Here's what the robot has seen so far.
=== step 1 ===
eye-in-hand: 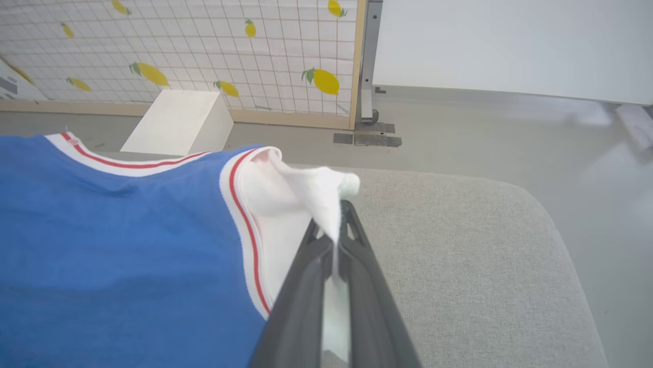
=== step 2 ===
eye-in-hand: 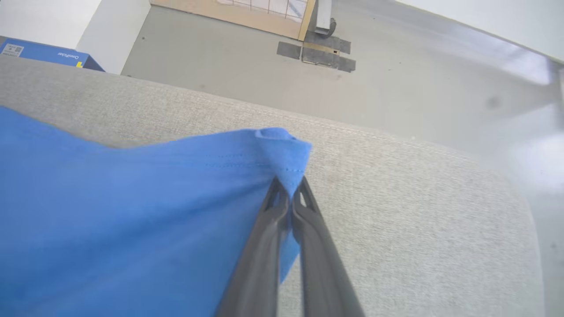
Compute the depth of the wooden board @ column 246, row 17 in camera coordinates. about 63.5 cm
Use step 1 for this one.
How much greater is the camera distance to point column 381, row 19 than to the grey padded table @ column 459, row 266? about 47.6 cm
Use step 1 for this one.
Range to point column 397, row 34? about 83.4 cm
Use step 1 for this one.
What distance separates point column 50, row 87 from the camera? about 93.8 cm
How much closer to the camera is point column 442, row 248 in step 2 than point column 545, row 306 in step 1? 8.7 cm
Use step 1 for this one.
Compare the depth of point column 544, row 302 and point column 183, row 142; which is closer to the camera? point column 544, row 302
